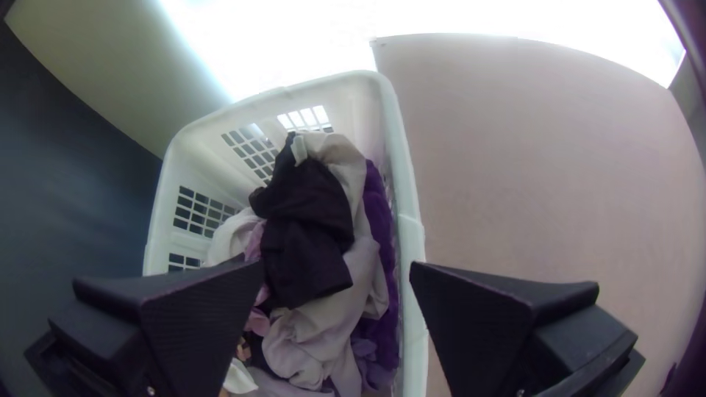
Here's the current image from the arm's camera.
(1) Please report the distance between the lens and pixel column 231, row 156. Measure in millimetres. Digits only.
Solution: 466
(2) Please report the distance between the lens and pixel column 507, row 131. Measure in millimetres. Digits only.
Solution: 253
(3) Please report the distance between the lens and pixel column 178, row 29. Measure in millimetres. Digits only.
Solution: 408
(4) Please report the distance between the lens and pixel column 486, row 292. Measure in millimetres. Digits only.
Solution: 56
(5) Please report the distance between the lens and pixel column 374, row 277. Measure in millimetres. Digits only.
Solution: 318
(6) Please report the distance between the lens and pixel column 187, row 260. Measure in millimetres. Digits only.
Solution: 406
